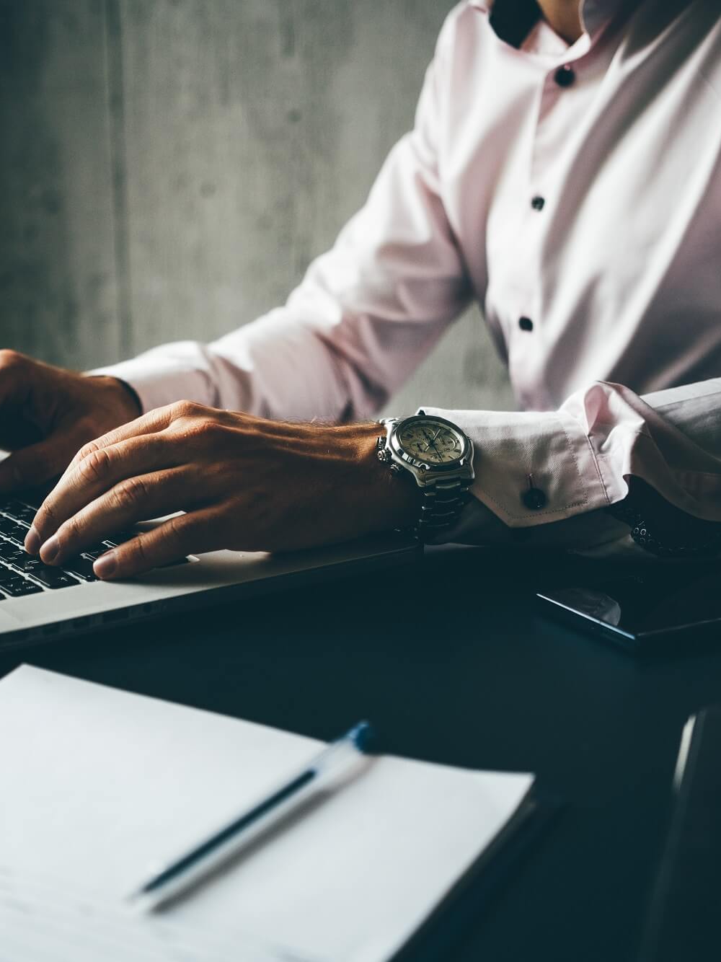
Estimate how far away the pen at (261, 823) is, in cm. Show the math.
Edges: (140, 909), (369, 737)
Actual size parallel to the image plane: about 10.5 cm
Size in pixels = sqrt((369 - 140)^2 + (909 - 737)^2) = 286 px
Focal length: about 1070 px
Distance = focal length * actual size / size in pixels = 1070 * 10.5 / 286 = 39.3 cm
